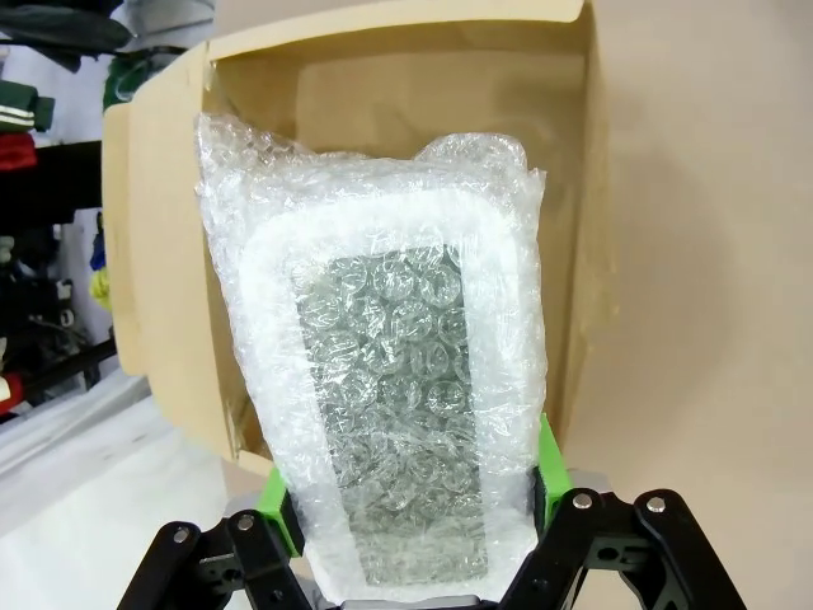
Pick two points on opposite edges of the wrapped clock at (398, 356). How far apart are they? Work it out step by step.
Actual size ≈ 7.6 cm
Opposite edges: (237, 359), (545, 355)
Size in the image = sqrt((545 - 237)^2 + (359 - 355)^2) = 308 px
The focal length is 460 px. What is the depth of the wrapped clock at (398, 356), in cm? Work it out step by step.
Depth = focal length * actual size / size in the image = 460 * 7.6 / 308 = 11.4 cm
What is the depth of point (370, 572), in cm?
12.4
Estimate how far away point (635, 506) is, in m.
0.093
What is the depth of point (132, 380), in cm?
155.1
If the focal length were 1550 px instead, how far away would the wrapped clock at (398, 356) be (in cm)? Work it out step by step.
Depth = focal length * actual size / size in the image = 1550 * 7.6 / 308 = 38.2 cm
